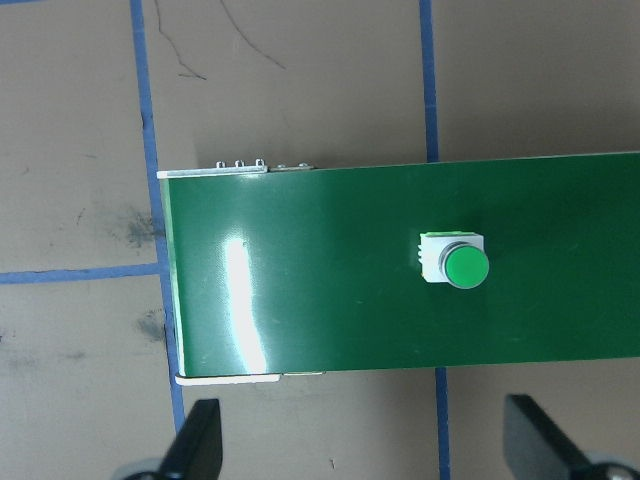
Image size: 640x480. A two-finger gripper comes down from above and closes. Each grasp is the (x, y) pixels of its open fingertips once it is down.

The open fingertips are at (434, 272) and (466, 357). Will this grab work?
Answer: No

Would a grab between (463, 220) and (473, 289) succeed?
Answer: Yes

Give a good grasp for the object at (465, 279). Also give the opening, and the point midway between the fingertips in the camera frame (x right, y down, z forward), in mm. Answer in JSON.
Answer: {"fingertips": [[451, 226], [453, 288]], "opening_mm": 42, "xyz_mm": [86, 14, 314]}

